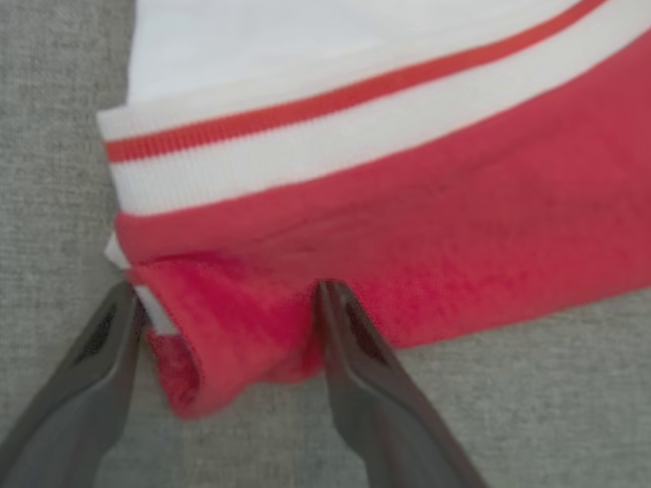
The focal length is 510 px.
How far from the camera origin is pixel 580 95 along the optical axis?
0.390 ft

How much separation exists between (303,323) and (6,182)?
0.203 feet

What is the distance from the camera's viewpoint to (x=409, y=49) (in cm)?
10.9

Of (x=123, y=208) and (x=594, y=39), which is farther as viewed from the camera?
(x=594, y=39)

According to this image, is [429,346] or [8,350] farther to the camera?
[429,346]

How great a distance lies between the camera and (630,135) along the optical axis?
0.123 meters

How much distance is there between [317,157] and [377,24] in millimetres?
34

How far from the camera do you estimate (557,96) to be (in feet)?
0.381

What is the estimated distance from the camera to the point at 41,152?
0.088m

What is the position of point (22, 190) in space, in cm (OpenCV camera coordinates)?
(-5.6, -1.0, 8.6)

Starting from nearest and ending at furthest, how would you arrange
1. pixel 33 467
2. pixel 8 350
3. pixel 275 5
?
pixel 33 467, pixel 8 350, pixel 275 5

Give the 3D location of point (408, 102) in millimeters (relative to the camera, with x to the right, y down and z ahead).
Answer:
(15, -27, 105)

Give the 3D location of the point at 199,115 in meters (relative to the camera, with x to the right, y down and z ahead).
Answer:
(-0.023, -0.023, 0.091)

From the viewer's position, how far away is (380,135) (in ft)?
0.334

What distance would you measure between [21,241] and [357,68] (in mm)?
72

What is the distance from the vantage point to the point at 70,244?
0.285 feet

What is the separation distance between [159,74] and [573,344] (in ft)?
0.335

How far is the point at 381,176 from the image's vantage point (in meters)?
0.099

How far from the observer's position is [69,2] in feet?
0.315

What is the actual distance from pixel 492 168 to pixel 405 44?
3.0 centimetres

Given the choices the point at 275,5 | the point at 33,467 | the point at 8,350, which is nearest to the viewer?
the point at 33,467

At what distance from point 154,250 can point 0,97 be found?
4.3cm
